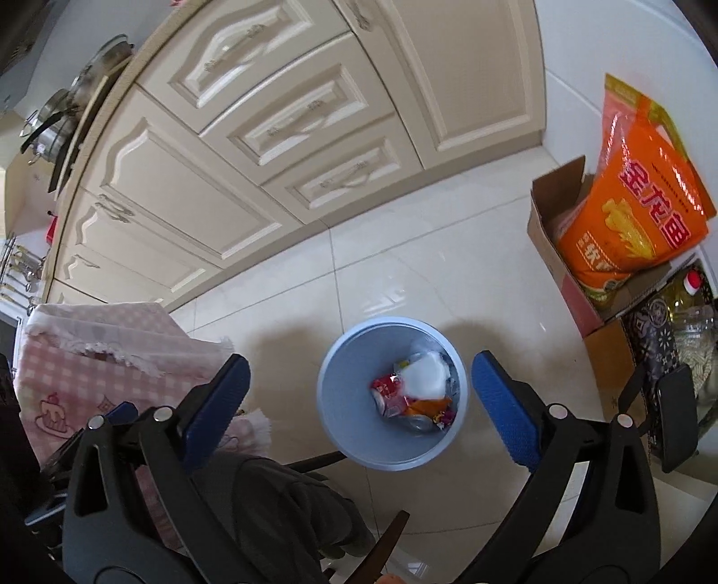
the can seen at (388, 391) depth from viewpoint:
56.2 centimeters
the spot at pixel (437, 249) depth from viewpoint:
73.8 centimeters
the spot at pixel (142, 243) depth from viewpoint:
75.1 centimeters
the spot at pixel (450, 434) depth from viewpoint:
32.8 centimeters
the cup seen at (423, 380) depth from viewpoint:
55.7 centimeters
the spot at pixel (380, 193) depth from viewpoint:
81.6 centimeters
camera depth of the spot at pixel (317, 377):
75.5 centimeters
